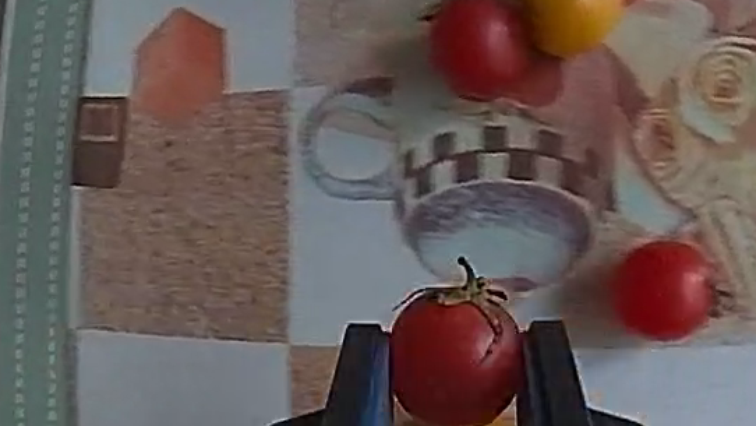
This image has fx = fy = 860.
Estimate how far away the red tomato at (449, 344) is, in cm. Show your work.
Actual size ≈ 2.0 cm
Opposite edges: (415, 295), (498, 416)
Apparent size = √((498 − 415)² + (416 − 295)²) = 147 px
Depth = focal length × actual size / apparent size = 860 × 2.0 / 147 = 11.7 cm
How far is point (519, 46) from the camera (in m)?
0.19
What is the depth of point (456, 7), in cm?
18.7
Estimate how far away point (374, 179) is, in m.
0.21
